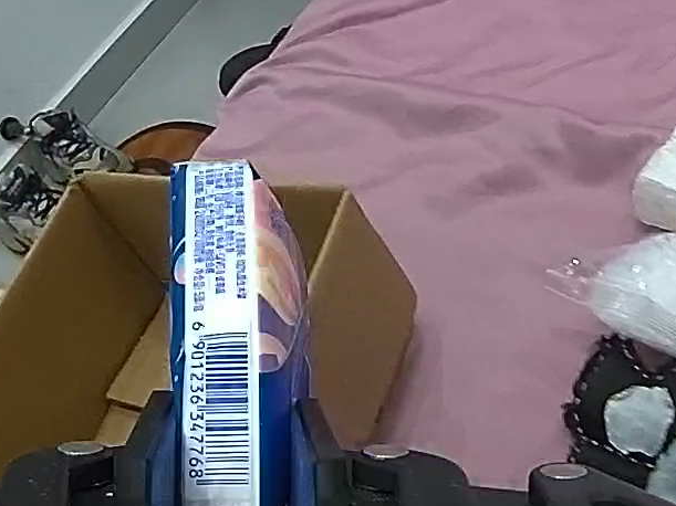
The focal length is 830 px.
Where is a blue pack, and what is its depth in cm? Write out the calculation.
Pixel: (242, 366)
Opposite edges: (171, 353), (308, 348)
Apparent size = √((308 − 171)² + (353 − 348)²) = 137 px
Physical size ≈ 2.3 cm
Distance from the camera = focal length × physical size / apparent size = 830 × 2.3 / 137 = 13.9 cm
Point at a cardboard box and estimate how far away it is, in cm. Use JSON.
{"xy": [70, 356], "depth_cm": 39.4}
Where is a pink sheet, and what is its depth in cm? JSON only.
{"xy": [543, 2], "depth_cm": 47.2}
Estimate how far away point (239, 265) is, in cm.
14.0
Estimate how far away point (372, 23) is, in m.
0.54
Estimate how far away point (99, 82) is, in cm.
156.8
